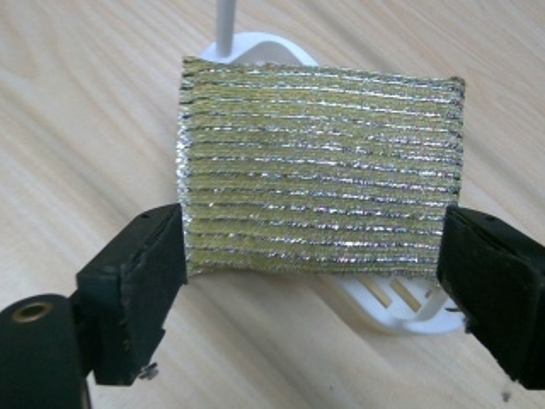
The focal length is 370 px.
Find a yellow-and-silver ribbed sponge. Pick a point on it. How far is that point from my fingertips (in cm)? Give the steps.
Where the fingertips would meet: pixel (307, 225), depth ≈ 11.2 cm
Yellow-and-silver ribbed sponge: pixel (319, 171), depth ≈ 14.9 cm
Ahead = object depth − fingertip depth = 14.9 − 11.2 = 3.7 cm
Right of the fingertips ≈ 0.7 cm
Down from the fingertips ≈ -2.0 cm
Distance = √(ahead² + right² + down²) = √(3.7² + 0.7² + (-2.0)²) = 4.3 cm
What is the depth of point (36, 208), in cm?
16.4
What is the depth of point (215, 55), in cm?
17.1
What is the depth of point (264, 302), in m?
0.167
